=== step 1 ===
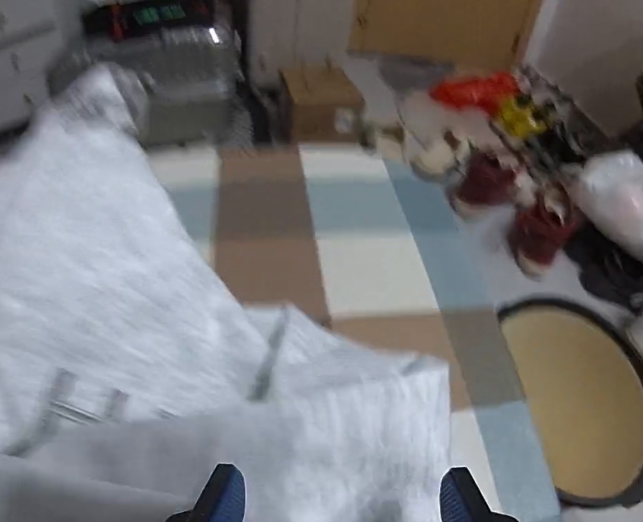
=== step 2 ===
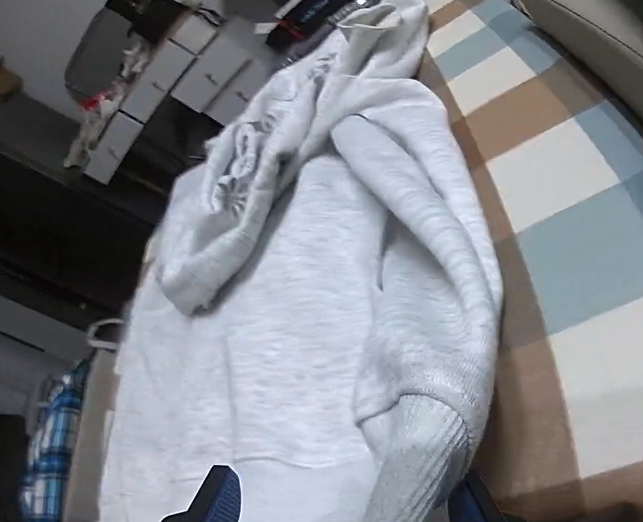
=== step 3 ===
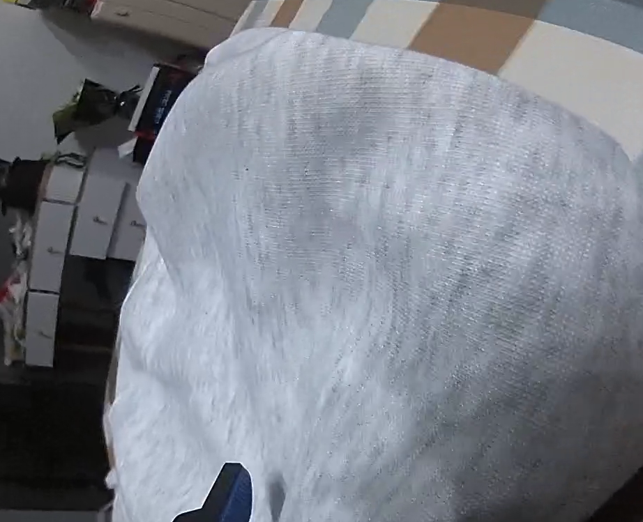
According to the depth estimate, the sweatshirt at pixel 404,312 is 8 cm from the camera.
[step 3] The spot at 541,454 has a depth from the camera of 6 cm.
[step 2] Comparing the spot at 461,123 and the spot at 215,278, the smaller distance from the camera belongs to the spot at 461,123.
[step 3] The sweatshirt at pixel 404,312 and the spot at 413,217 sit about 2 cm from each other.
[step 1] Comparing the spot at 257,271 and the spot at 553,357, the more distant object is the spot at 553,357.
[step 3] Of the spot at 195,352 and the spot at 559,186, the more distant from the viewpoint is the spot at 195,352.
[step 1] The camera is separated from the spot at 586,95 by 131 cm.
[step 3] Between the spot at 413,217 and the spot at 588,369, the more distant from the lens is the spot at 413,217.
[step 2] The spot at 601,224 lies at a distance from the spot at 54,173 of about 213 cm.
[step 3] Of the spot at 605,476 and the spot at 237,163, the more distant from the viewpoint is the spot at 237,163.
